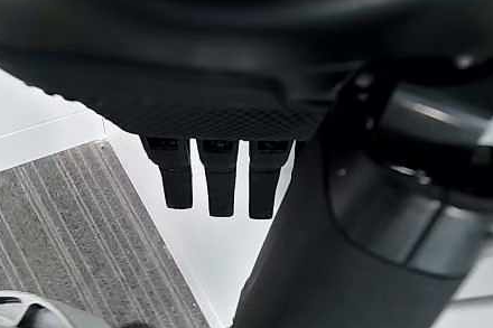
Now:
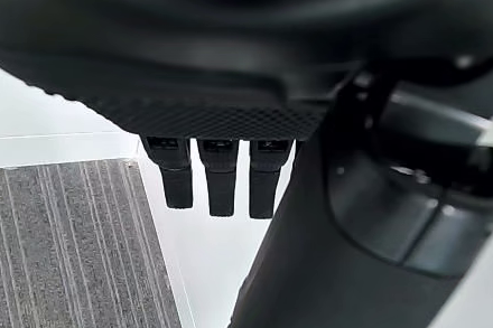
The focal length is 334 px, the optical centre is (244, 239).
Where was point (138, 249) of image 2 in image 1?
[131, 226]
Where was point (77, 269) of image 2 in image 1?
[78, 258]
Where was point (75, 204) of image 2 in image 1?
[59, 196]
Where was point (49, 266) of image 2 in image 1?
[51, 261]
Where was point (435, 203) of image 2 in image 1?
on the gripper
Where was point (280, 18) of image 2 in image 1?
on the gripper
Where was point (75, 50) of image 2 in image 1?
on the gripper
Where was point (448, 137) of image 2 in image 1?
on the gripper
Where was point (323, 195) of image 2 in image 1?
on the gripper
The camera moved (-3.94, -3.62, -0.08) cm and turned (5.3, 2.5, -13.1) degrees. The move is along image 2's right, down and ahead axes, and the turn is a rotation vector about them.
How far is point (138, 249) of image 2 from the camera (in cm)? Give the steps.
Match in image 1: (131, 226)
Lens distortion: small
With the camera's turn undone = (131, 226) rotated by (-5.3, -2.5, 13.1) degrees = (117, 229)
Shift in x = 117 - 138 = -21 px
Pixels from centre = 117 - 244 = -127 px
Depth = (focal length * move right - pixels from centre * move ahead) / shift = (334 * (-3.94) - (-127) * (-0.08)) / (-21) = (-1315.96 - 10.16) / (-21) = -1326.12 / (-21) = 63.1 cm
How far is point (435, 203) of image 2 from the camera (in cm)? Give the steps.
Match in image 1: it moves with the camera, so can't triangulate
Depth by eye: about 4.6 cm
